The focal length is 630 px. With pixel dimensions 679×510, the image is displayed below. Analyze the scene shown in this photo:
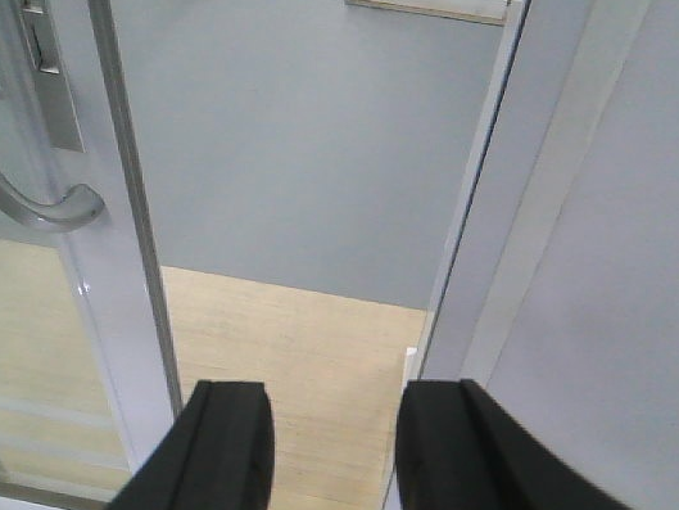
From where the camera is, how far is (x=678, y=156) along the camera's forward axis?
1.336 ft

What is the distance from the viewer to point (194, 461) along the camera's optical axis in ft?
0.289

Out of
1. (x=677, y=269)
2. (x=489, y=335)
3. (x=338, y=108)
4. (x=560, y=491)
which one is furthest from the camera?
(x=338, y=108)

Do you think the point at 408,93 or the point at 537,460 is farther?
the point at 408,93

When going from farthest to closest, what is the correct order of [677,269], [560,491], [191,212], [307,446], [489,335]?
[191,212] → [307,446] → [489,335] → [677,269] → [560,491]

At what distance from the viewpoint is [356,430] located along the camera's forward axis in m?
1.188

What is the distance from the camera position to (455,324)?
533mm

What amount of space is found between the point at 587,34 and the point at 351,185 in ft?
4.525

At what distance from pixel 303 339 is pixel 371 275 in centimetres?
26.1

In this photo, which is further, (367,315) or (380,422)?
(367,315)

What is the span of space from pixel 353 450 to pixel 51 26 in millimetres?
929

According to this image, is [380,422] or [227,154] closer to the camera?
[380,422]

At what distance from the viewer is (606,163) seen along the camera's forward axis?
41.8 centimetres

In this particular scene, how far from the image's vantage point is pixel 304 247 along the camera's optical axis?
1537 mm

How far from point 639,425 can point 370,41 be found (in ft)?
6.387

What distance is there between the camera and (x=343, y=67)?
2.170 metres

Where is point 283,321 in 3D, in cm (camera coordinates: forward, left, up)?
(135.6, 11.9, -14.2)

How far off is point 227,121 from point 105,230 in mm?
1410

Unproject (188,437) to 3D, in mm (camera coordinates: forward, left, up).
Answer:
(93, 22, -27)

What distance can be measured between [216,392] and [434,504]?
1.58 inches

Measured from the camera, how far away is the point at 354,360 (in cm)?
130.2

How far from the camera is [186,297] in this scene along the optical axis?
54.42 inches

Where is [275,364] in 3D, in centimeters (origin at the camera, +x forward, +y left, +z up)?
(127.7, 12.7, -21.8)
